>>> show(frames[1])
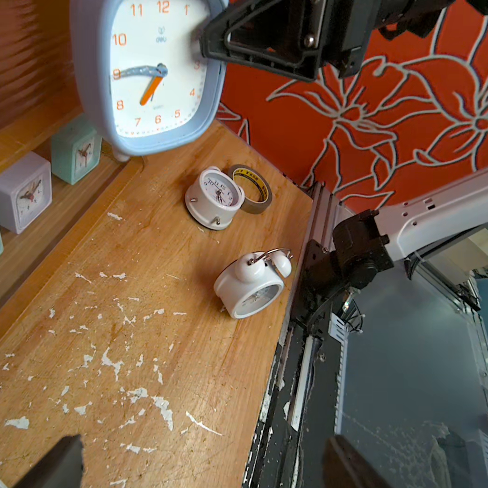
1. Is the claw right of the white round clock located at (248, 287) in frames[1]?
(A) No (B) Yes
(A)
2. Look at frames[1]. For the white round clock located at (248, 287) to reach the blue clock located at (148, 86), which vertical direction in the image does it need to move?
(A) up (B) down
(A)
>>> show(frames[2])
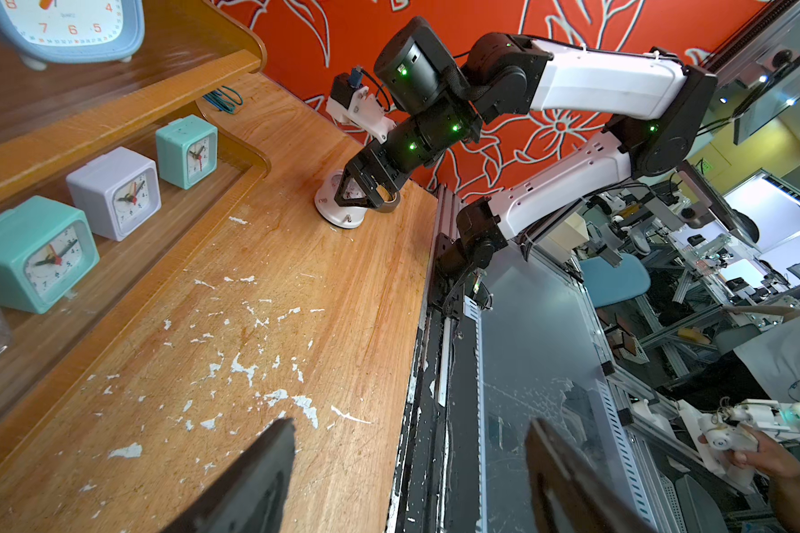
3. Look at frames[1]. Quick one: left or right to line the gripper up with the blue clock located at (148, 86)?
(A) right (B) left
(B)
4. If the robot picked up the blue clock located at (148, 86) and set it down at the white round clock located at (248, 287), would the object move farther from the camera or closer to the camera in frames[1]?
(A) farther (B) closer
(A)
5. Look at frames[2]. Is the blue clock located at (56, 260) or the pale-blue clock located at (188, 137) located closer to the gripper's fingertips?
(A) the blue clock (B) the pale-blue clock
(A)
